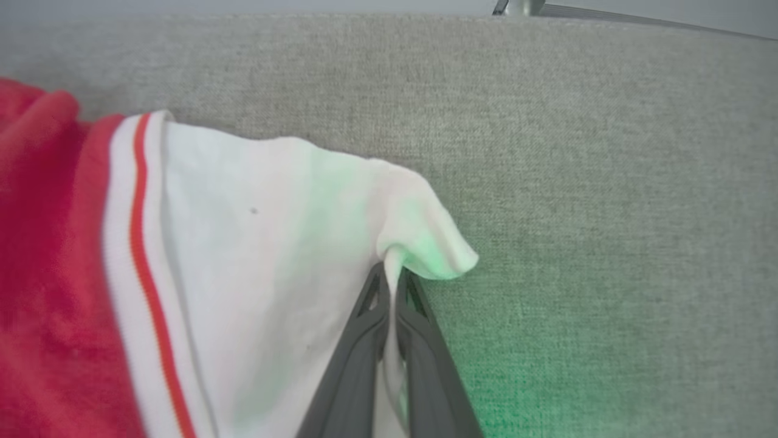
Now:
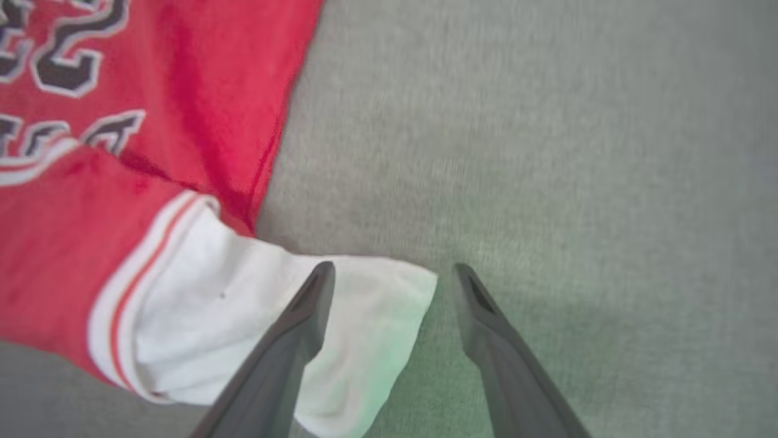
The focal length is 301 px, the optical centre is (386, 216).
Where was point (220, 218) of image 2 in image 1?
moved
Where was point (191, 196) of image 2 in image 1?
moved
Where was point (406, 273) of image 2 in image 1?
moved
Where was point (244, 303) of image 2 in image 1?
moved
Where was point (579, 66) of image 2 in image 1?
out of view
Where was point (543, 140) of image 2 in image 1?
out of view
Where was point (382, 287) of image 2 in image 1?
moved
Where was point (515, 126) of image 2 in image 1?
out of view
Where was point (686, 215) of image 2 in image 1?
out of view
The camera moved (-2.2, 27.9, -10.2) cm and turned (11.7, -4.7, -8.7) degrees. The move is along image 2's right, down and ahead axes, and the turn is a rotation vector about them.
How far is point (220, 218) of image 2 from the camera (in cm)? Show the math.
Match in image 1: it moved, so can't triangulate
Depth: about 11.1 cm
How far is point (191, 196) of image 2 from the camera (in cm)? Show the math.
Match in image 1: it moved, so can't triangulate
Depth: about 10.7 cm
